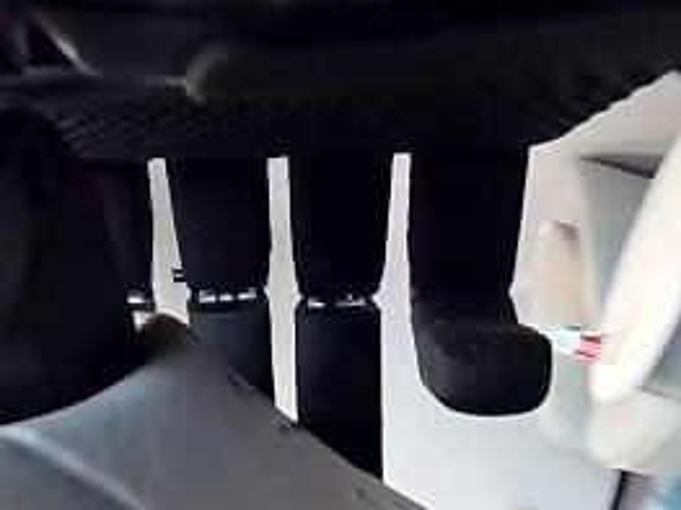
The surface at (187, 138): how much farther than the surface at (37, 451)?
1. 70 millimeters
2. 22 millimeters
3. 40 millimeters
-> 2
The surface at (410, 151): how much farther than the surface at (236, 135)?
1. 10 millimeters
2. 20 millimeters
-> 2
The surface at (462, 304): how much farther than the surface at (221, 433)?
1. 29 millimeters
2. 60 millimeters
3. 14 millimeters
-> 2
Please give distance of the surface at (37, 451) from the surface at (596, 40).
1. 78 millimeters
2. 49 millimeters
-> 2
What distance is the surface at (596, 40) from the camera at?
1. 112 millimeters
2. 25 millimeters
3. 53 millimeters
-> 3
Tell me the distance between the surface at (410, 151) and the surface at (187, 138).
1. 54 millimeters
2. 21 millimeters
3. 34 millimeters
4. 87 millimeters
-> 3
